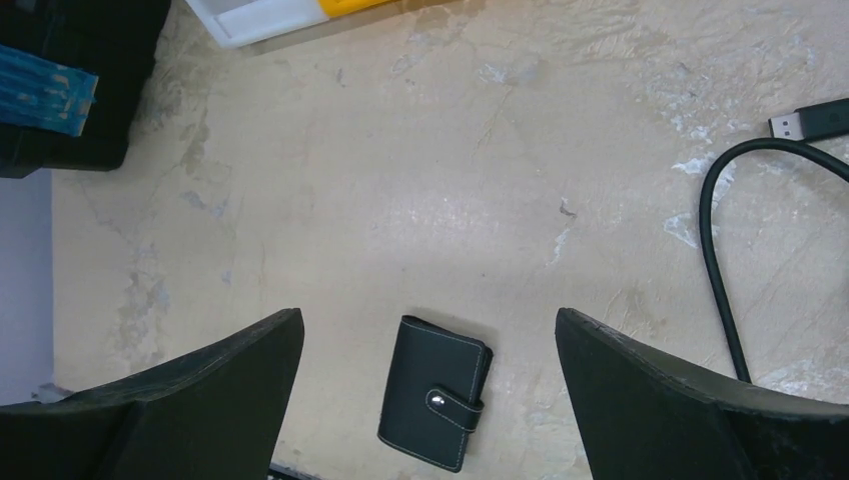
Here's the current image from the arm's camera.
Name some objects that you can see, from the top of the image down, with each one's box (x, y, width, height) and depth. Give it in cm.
- black USB cable: [698, 98, 151, 285], 24.1 cm
- black leather wallet: [377, 316, 116, 157], 33.0 cm

